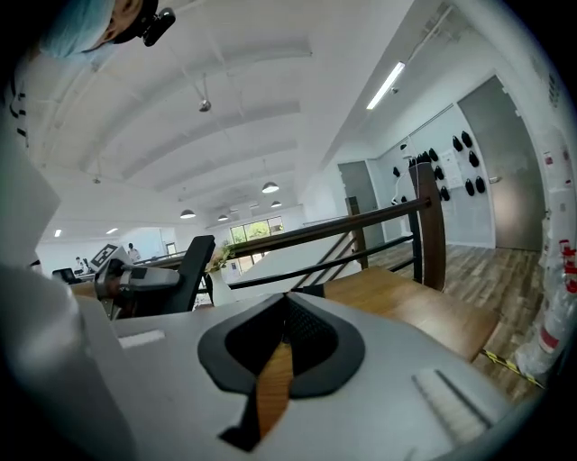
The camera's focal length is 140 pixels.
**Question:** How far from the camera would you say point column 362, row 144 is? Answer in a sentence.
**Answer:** Along the camera's viewing axis, point column 362, row 144 is 3.47 m out.

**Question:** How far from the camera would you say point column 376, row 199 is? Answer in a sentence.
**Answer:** Along the camera's viewing axis, point column 376, row 199 is 3.65 m out.

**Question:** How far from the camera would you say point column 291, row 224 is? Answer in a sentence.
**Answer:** Along the camera's viewing axis, point column 291, row 224 is 6.87 m out.

